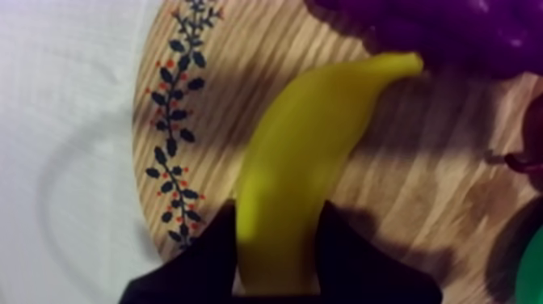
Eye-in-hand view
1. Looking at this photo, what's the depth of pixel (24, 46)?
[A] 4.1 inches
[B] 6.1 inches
B
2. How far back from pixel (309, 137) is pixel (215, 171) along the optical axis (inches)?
1.2 inches
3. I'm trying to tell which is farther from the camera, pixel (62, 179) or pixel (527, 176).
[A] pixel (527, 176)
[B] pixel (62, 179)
B
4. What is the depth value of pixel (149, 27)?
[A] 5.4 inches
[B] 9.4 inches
A
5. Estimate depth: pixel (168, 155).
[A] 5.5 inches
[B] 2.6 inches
A
